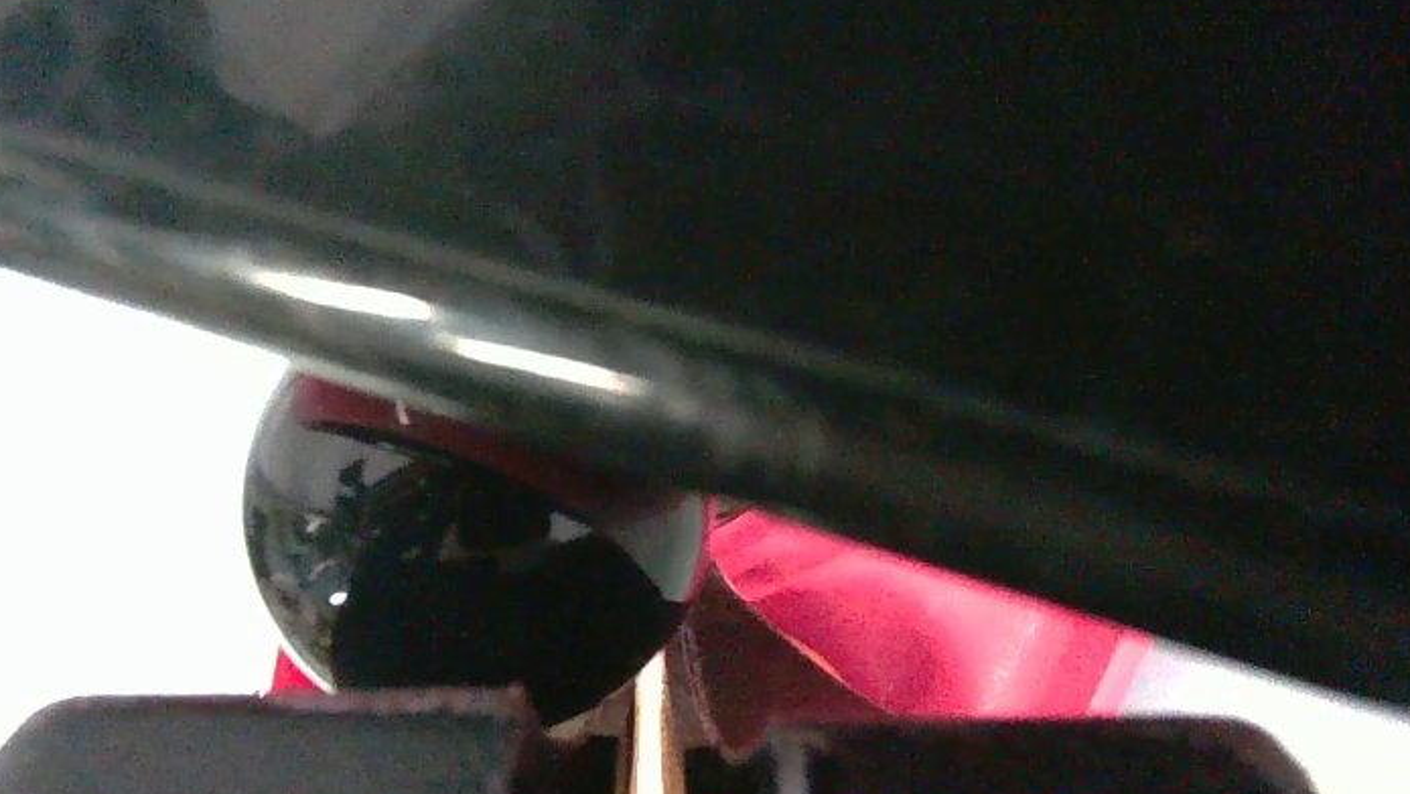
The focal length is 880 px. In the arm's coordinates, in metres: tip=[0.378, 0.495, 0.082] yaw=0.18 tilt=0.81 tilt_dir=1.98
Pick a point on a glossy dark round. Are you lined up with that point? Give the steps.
Glossy dark round: pixel (453, 575)
Going straight down, the gripper lands at: (714, 472)
Offset right in the picture ~ 0.004 m
Offset up in the picture ~ 0.013 m (as if seen from straight overhead; perspective puts the point's pixel below the landing spot)
Picture right, in the arm's axes = (cos(yaw), sin(yaw)) = (cos(0.18), sin(0.18)) = (0.984, 0.179)
Picture up, in the arm's axes = (-sin(yaw), cos(yaw)) = (-0.179, 0.984)
Move = offset right * picture right + offset up * picture up = 0.004 * (0.984, 0.179) + 0.013 * (-0.179, 0.984) = (0.002, 0.014) m
Goal = tip + move = (0.378, 0.495) + (0.002, 0.014) = (0.380, 0.509) m
Distance to move = sqrt(0.002**2 + 0.014**2) = 0.014 m
Lined up (within 0.02 m)? 0.014 < 0.02, so yes
